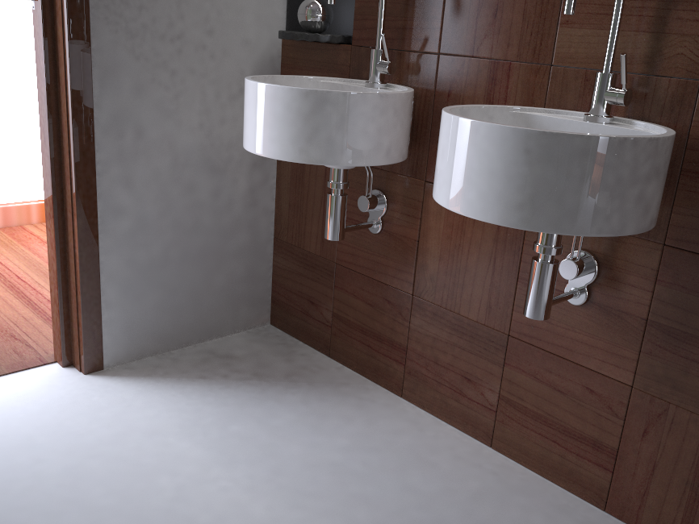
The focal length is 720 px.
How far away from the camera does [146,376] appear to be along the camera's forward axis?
6.79 feet

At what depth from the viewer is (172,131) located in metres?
2.02

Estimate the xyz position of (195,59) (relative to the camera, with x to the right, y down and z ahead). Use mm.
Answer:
(-433, -571, 2011)

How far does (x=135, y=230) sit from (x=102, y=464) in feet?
2.23

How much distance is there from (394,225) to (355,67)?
45cm

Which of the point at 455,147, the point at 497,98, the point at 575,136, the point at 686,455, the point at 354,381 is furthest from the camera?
the point at 354,381

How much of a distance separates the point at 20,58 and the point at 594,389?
2819 mm

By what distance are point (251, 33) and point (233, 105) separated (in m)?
0.22

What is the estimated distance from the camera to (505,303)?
173cm

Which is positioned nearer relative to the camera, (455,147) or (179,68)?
(455,147)

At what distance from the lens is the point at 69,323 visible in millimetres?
2052

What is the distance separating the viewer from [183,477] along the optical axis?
163 centimetres

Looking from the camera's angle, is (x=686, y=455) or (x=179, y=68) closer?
(x=686, y=455)

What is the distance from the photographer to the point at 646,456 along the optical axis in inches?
60.2

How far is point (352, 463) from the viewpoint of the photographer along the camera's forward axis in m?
1.73

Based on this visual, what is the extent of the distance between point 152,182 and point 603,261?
48.3 inches

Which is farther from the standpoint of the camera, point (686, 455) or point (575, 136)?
point (686, 455)

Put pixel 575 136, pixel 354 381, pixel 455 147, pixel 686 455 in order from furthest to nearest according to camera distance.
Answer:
pixel 354 381 → pixel 686 455 → pixel 455 147 → pixel 575 136

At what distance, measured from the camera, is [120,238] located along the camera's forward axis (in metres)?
2.01

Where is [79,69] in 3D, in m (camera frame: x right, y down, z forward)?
(-0.68, -0.49, 1.80)

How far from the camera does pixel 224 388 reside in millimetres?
2038

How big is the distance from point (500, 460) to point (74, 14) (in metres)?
1.53

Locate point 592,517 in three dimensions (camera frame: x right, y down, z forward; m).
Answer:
(0.54, 0.57, 1.60)
